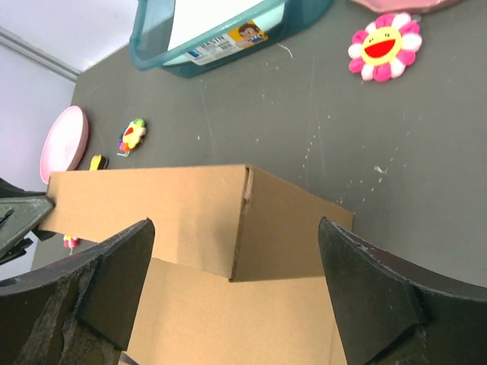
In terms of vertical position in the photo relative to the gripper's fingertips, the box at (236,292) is further down.
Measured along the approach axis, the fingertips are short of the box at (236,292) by 4.9cm.
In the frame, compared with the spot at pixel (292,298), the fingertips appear higher.
